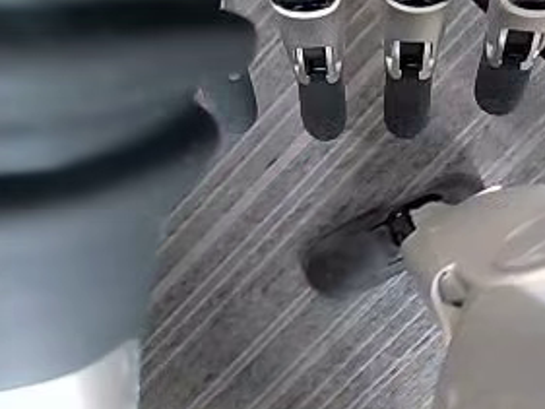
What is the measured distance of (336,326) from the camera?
0.62 meters

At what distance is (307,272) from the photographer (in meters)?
0.62

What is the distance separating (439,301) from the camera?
276 mm

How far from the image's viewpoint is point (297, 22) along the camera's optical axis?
18.4 centimetres

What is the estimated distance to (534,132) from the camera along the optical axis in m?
0.56

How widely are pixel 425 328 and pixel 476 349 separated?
409 mm

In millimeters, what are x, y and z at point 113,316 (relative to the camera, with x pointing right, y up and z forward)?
(-17, -12, 68)

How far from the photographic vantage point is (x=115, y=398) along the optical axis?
0.244 feet

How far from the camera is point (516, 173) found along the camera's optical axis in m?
0.56

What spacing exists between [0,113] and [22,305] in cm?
1.8

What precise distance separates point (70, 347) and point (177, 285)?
60.5 centimetres

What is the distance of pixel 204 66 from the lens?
0.07 metres

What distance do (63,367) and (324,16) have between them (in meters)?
0.15

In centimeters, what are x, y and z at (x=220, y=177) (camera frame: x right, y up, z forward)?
(-5.2, 2.7, 62.8)

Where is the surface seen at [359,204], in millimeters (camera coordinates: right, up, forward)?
(87, -1, 599)

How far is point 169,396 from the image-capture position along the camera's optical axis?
2.247ft

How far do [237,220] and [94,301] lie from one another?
0.57 meters

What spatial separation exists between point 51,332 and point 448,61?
55.5 cm
